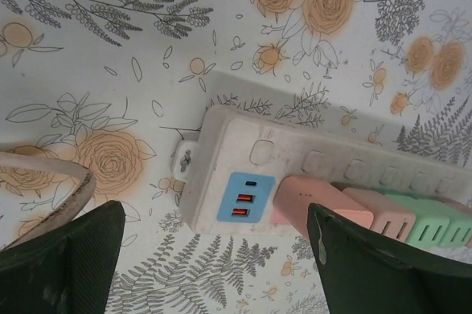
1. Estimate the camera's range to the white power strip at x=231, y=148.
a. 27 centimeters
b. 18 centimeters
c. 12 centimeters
b.
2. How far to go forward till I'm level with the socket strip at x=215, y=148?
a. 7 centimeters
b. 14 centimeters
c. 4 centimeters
c.
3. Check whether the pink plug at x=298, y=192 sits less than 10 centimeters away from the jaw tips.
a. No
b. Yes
b.
